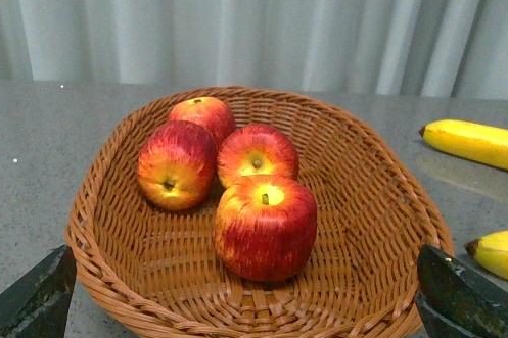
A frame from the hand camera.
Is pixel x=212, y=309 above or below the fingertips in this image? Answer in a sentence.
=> In the image, pixel x=212, y=309 is below the fingertips.
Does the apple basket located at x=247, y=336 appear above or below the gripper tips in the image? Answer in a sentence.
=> The apple basket located at x=247, y=336 appears below the gripper tips in the image.
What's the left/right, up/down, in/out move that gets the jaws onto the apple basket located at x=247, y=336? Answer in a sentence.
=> The move is 0.4 inches to the right, 3.3 inches down and 1.6 inches forward.
